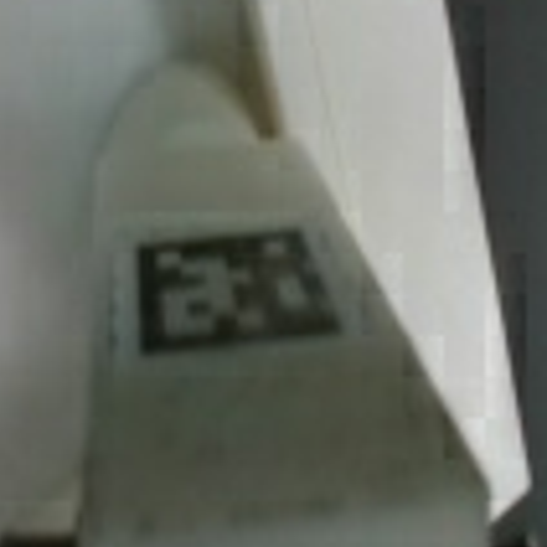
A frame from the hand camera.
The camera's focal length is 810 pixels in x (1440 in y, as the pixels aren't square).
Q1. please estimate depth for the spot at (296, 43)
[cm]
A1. 12.4

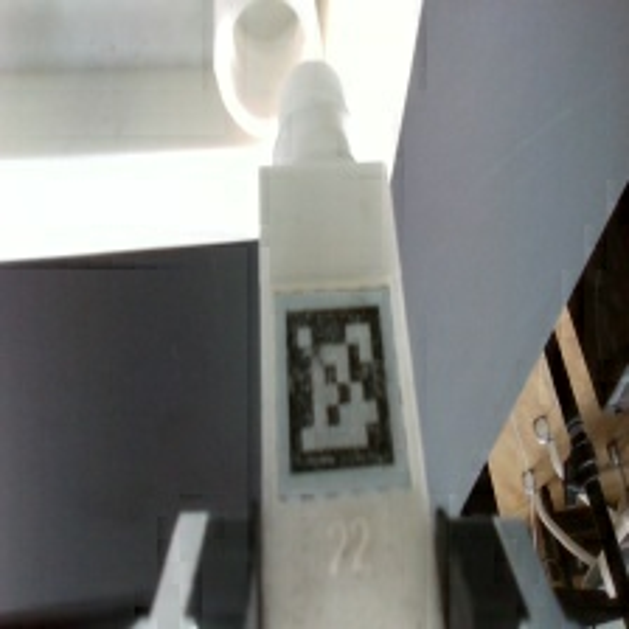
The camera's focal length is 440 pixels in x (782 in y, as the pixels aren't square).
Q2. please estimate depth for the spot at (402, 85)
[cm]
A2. 14.8

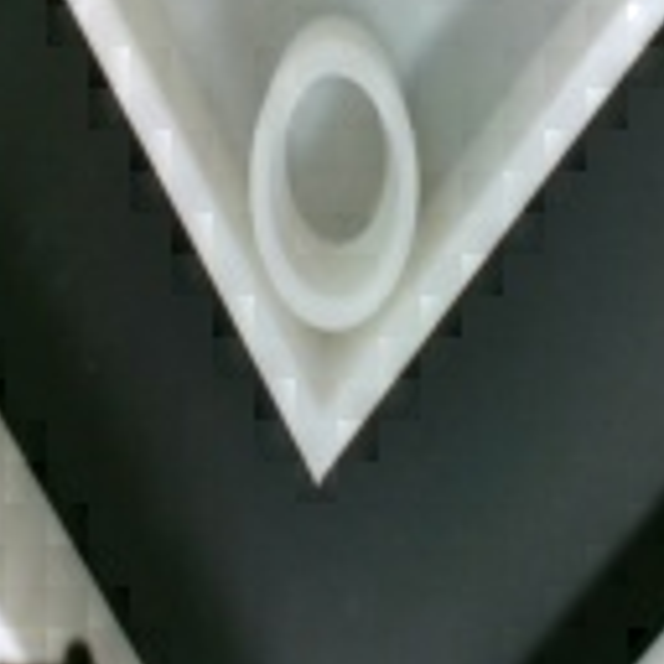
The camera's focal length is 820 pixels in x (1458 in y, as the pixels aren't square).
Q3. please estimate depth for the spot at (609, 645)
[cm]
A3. 20.6

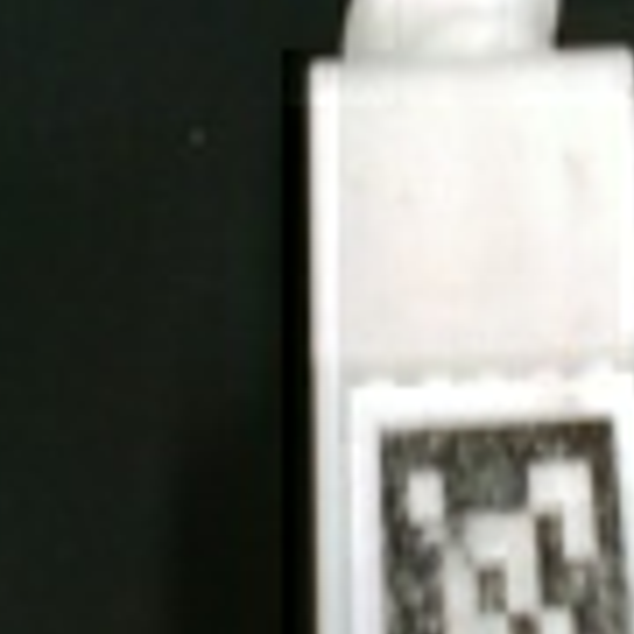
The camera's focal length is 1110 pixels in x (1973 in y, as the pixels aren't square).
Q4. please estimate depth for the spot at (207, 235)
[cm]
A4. 13.6

